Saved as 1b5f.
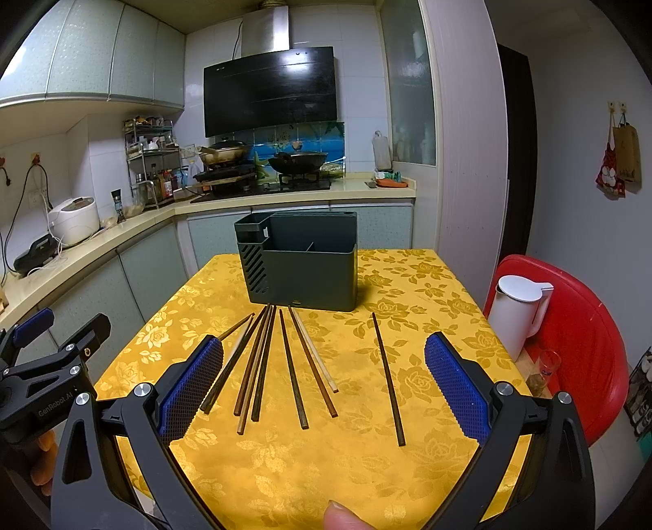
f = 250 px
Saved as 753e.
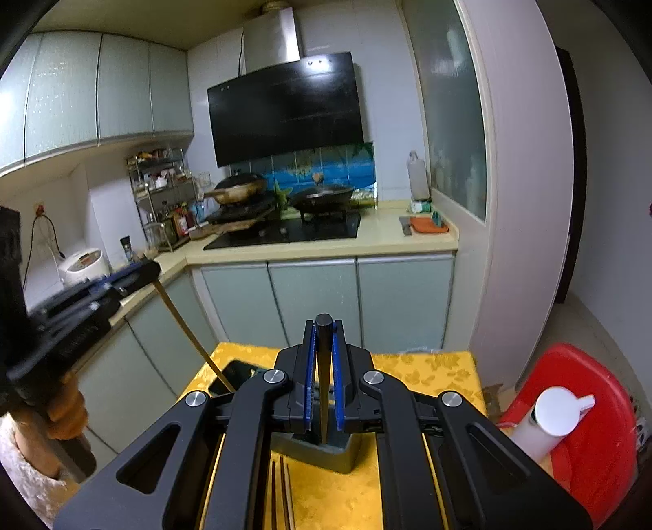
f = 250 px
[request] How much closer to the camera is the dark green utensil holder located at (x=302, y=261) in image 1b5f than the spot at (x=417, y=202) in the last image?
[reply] 80 centimeters
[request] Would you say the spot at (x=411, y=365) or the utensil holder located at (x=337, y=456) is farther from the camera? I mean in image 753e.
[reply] the spot at (x=411, y=365)
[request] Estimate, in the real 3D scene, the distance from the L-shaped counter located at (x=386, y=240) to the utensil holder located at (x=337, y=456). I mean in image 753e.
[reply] 79 centimeters
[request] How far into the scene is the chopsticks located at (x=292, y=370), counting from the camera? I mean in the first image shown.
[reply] 32 centimeters
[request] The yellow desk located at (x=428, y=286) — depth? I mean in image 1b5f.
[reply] 50 centimeters
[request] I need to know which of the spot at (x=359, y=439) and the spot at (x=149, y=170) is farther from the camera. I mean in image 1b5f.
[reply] the spot at (x=149, y=170)
